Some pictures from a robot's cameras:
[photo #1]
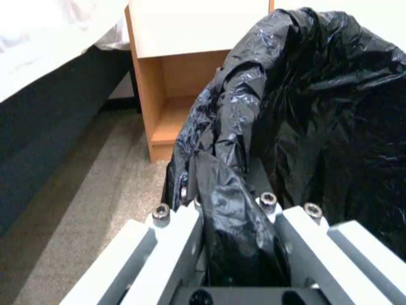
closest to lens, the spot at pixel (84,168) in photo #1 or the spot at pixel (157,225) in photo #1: The spot at pixel (157,225) in photo #1
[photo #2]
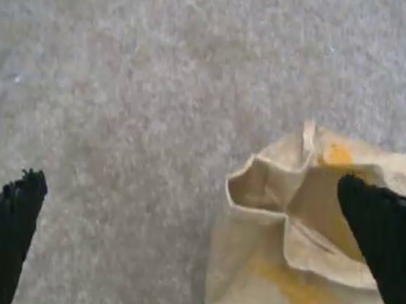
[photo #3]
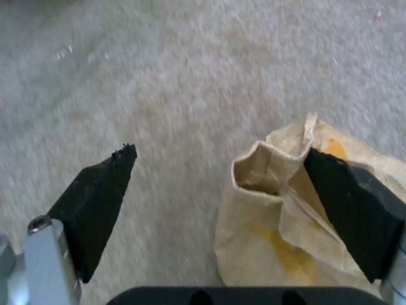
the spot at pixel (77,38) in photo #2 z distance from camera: 31.6cm
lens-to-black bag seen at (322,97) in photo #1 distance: 17.7cm
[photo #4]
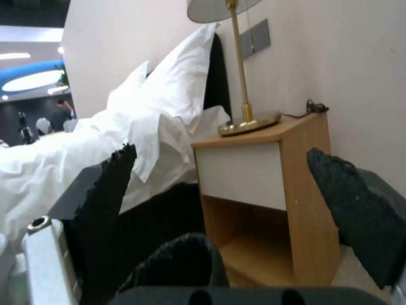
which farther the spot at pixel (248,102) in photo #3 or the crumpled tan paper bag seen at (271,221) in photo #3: The spot at pixel (248,102) in photo #3
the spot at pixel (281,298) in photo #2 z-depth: 18.4cm
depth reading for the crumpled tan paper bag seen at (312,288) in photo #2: 18.1cm
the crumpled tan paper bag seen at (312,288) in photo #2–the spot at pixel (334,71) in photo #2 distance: 18.1cm
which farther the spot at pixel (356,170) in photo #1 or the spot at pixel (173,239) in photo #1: The spot at pixel (356,170) in photo #1
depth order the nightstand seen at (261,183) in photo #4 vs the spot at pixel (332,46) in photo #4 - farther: The spot at pixel (332,46) in photo #4
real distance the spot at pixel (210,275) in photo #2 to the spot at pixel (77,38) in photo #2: 21.5cm
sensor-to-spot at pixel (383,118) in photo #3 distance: 20.9cm
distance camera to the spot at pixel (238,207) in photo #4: 97.8cm
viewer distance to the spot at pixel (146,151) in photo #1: 78.6cm
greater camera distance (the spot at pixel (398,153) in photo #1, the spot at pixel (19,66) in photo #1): The spot at pixel (19,66) in photo #1
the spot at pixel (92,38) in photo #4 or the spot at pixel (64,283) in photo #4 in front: The spot at pixel (64,283) in photo #4
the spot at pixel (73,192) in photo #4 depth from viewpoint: 8.3cm
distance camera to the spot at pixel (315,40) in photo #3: 25.7cm
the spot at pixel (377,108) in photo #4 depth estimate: 68.8cm
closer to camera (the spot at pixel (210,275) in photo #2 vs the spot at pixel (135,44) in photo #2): The spot at pixel (210,275) in photo #2
